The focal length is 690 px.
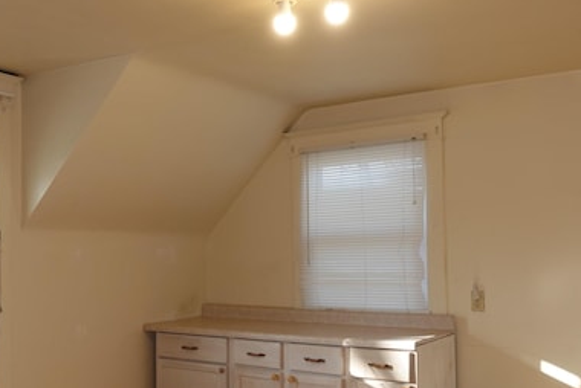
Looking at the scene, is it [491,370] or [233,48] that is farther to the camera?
[491,370]

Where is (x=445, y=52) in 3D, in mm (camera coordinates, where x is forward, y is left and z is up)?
(3395, -730, 665)

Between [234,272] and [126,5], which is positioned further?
[234,272]

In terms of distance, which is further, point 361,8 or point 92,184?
point 92,184

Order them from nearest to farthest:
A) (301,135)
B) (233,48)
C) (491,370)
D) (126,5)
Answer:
(126,5), (233,48), (491,370), (301,135)

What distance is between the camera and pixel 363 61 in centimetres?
353

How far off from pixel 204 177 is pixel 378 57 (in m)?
1.44

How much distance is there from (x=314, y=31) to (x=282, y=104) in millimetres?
1310

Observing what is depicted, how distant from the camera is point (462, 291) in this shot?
3966 millimetres

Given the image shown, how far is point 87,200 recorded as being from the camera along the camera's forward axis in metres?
3.80

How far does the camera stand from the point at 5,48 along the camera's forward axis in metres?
3.15

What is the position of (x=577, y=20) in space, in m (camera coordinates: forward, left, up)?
(2.98, -1.17, 0.71)

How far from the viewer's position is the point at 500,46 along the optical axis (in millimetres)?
3317

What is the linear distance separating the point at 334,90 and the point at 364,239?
91cm

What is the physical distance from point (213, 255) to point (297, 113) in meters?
1.18

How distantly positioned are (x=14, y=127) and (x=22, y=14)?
3.47 ft

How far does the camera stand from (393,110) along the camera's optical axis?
4263 mm

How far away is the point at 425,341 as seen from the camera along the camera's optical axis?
3564mm

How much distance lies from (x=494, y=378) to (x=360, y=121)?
5.58ft

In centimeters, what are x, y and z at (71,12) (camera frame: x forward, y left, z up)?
(270, 85, 70)

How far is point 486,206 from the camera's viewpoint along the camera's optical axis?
3938 millimetres

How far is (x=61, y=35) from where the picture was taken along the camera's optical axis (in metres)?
2.98

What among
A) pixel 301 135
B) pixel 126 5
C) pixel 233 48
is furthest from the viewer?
pixel 301 135
